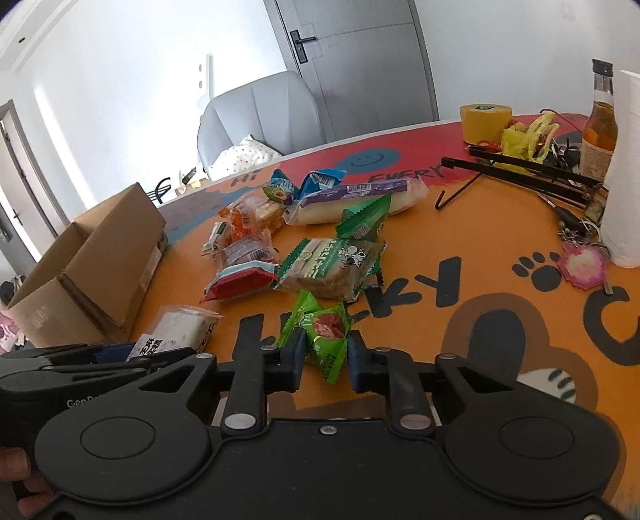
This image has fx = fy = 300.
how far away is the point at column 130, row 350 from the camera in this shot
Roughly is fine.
It's about 19 cm away.
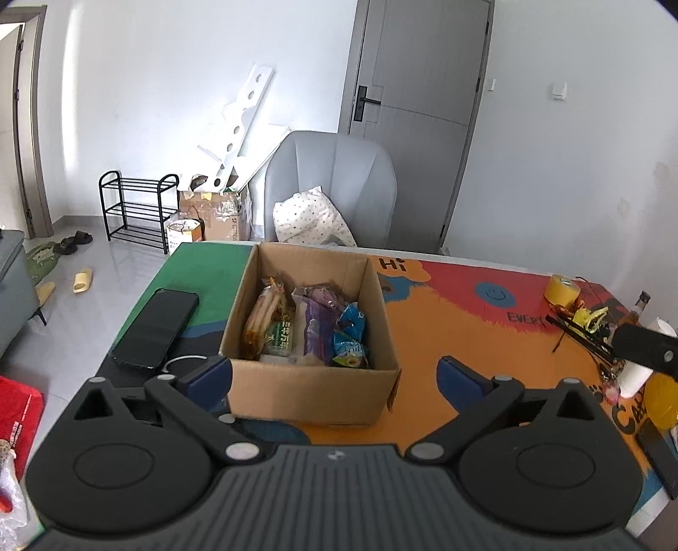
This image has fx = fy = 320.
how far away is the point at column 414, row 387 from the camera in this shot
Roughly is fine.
It's about 37 cm away.
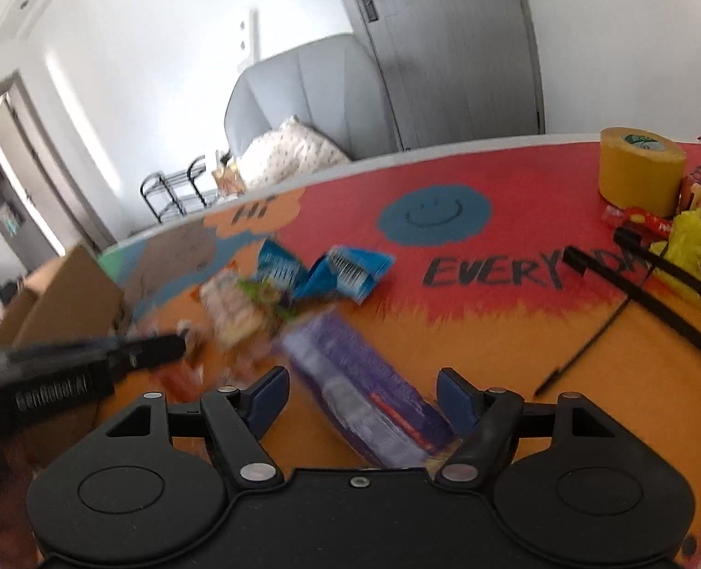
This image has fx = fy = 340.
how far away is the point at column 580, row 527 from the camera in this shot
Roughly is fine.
It's about 3 cm away.
